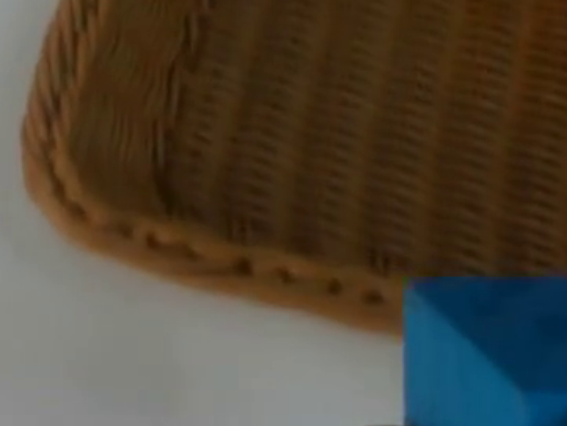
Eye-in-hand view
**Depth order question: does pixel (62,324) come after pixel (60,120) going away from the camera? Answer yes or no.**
yes

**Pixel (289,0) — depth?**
about 13.9in

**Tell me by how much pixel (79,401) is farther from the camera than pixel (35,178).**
about 1.8in

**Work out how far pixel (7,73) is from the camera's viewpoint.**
about 13.5in

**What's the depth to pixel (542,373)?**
about 3.4in

